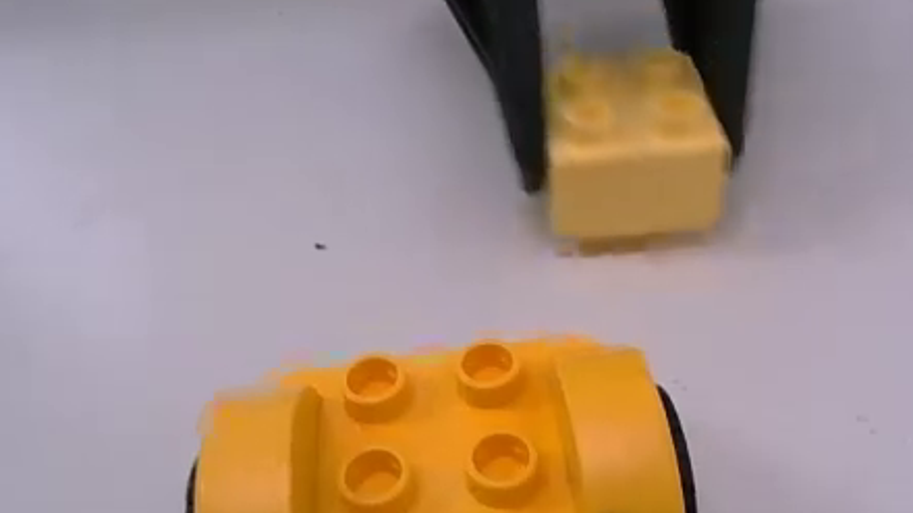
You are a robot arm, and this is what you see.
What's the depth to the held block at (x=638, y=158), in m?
0.149 m
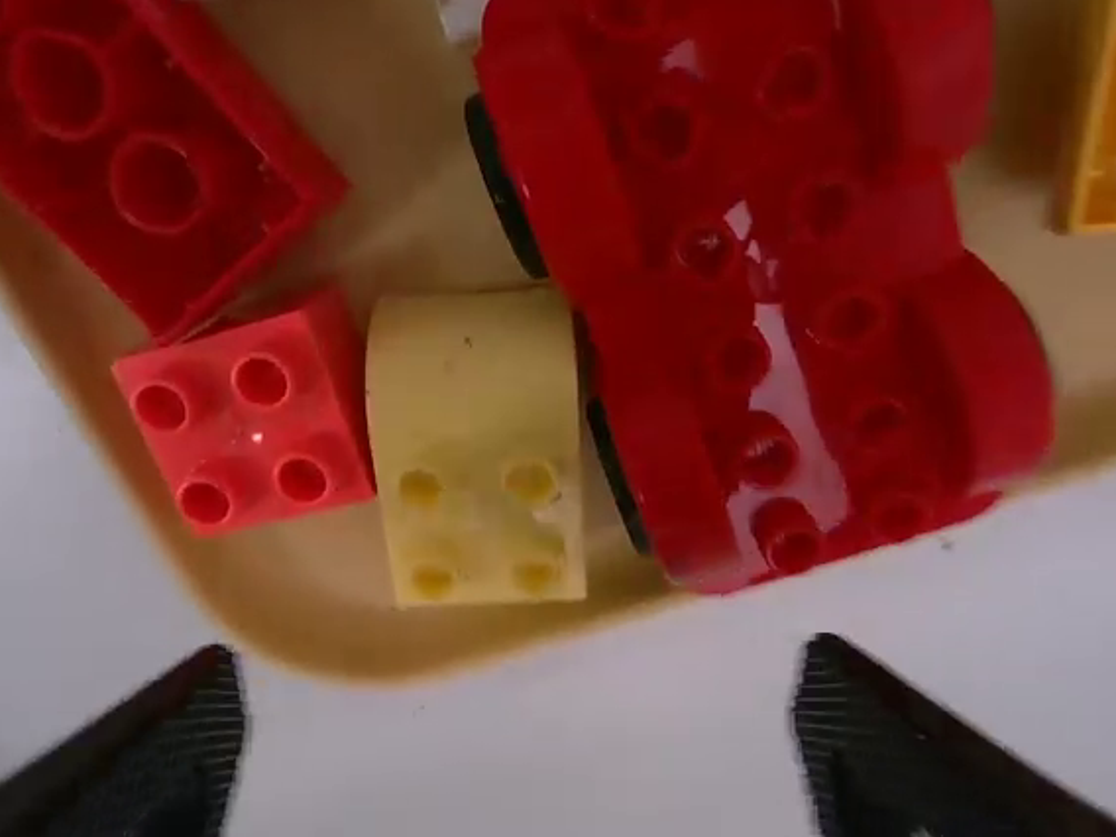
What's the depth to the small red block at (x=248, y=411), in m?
0.122 m
